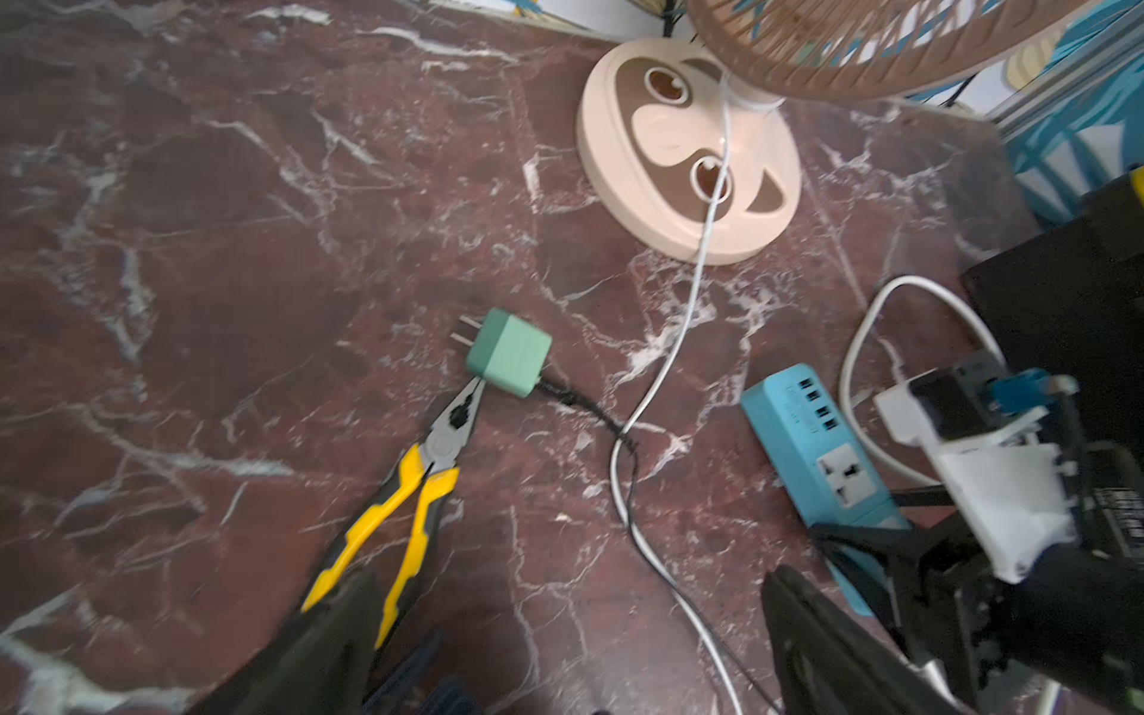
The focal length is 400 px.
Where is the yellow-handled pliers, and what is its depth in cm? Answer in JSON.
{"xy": [426, 465], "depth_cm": 23.6}
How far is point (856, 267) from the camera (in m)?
0.399
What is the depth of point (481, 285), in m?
0.293
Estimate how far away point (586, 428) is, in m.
0.284
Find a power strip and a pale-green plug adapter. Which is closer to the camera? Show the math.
Power strip: at (820, 460), depth: about 29.0 cm
Pale-green plug adapter: at (510, 346), depth: about 25.7 cm
Comparison: 25.7 < 29.0
Answer: pale-green plug adapter
